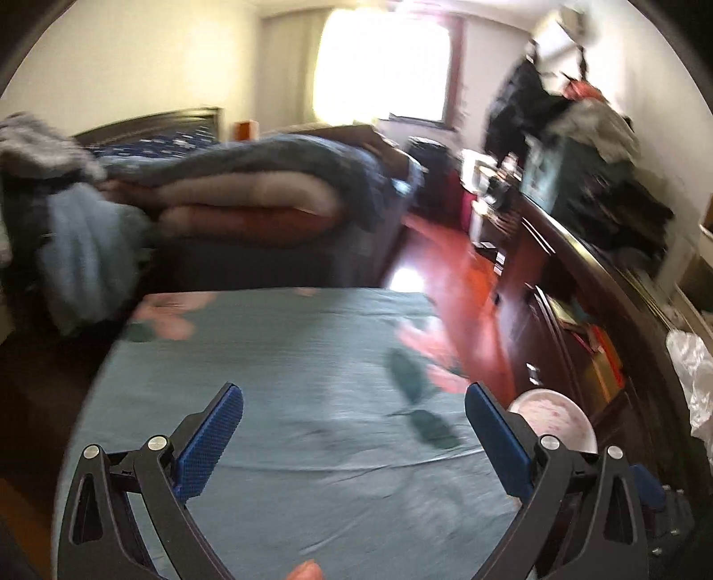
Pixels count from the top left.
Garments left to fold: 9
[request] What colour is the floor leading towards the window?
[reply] Reddish brown
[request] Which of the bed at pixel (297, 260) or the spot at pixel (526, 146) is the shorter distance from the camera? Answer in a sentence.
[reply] Of the bed at pixel (297, 260) and the spot at pixel (526, 146), the camera is closer to the bed at pixel (297, 260).
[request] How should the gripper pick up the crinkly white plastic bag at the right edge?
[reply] Pinch it gently and lift slowly to avoid tearing it.
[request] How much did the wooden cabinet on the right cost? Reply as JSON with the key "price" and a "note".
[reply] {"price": null, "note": "The photo can't show what the cabinet cost."}
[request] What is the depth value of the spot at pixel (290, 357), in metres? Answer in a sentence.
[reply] Looking through the camera, the spot at pixel (290, 357) is about 0.357 m away.
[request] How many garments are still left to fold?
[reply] 9 garments
